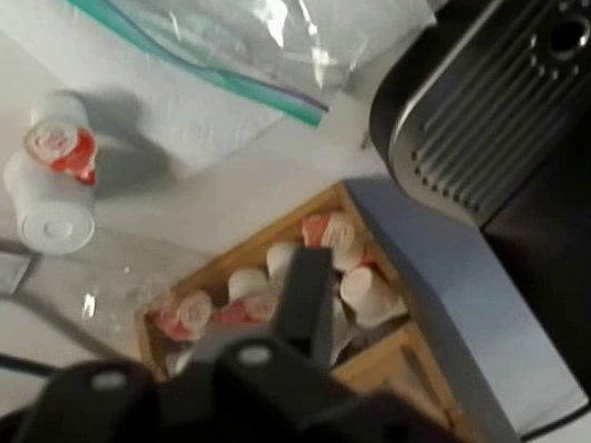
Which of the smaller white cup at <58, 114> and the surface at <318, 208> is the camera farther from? surface at <318, 208>
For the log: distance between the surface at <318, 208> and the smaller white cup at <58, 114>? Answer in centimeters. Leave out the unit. 17.7
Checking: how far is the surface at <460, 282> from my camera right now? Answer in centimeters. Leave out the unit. 64.6
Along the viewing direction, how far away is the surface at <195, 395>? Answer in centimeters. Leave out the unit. 11.7
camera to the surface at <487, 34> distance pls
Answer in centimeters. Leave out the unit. 43.9
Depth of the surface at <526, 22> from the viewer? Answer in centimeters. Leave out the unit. 44.0
